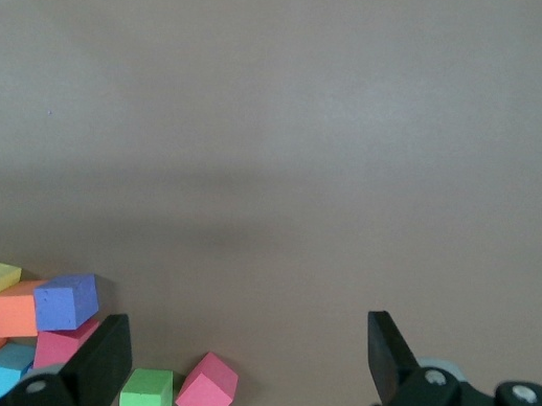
Q: Does moving the green cube @ (x=147, y=390) a short way to the left in the image take it farther from the cyan cube @ (x=0, y=371)?
A: No.
Q: The arm must reach the orange block @ (x=15, y=303), starting from the green cube @ (x=147, y=390); which direction across the image is that, right or left?
A: Left.
Q: Mirror this picture across its vertical midline: is the orange block @ (x=15, y=303) now left or right of centre?
A: Right.
